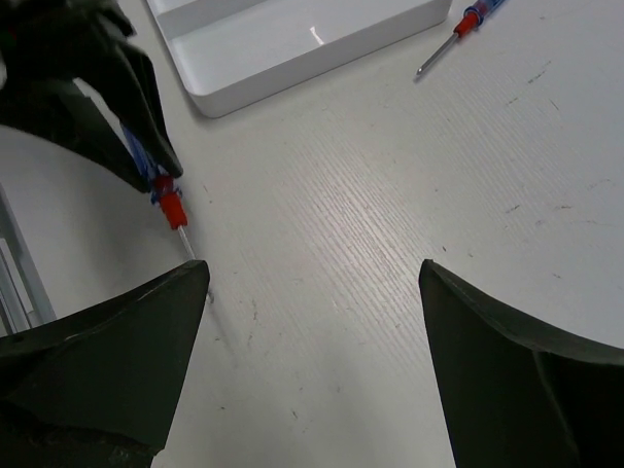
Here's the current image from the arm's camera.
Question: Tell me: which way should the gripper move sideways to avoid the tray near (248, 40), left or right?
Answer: right

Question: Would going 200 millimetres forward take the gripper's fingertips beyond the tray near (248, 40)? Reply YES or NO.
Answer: NO.

